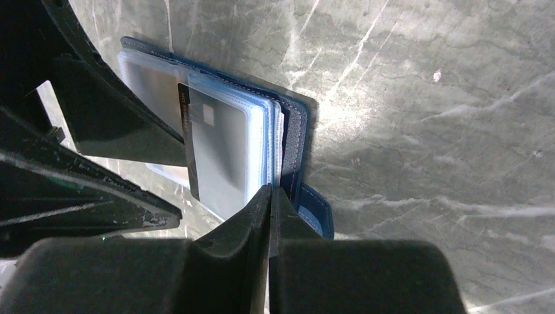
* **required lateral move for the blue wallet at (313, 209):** Right.
